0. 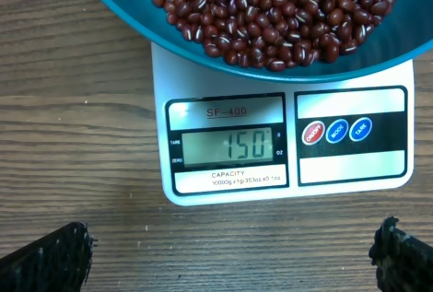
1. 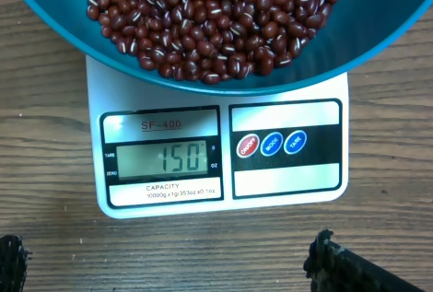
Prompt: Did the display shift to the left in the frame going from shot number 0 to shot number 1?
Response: yes

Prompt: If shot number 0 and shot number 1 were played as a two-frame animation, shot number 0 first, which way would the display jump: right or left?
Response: left

